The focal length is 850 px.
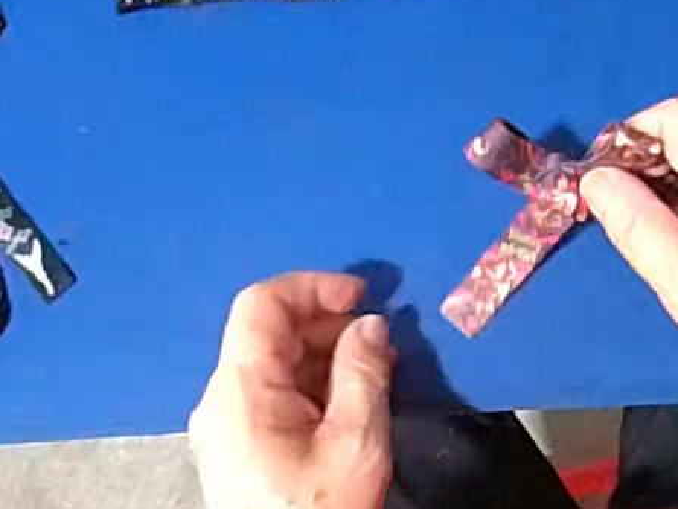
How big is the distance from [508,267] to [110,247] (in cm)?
19.7

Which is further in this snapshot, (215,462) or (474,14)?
(474,14)

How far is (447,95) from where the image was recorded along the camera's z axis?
0.405 meters

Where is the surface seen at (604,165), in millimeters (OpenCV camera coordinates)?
(102, -35, 318)

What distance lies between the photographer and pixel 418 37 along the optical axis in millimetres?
409

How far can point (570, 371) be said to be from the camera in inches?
14.45

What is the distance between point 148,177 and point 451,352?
175mm

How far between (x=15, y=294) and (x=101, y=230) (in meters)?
0.051

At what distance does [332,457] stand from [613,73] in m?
0.214

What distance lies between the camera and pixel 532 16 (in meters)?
0.393

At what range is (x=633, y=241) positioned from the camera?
30.7cm

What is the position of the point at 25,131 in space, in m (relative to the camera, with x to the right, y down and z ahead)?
(-0.149, -0.059, 0.467)

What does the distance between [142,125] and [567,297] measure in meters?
0.227

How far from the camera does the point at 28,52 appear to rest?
472 millimetres

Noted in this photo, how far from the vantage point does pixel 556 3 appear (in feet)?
1.278

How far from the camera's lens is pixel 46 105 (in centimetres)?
46.5

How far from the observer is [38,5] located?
475 millimetres

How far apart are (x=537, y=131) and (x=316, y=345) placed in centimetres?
14.2

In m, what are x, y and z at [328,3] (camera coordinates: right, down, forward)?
(-0.002, -0.119, 0.426)
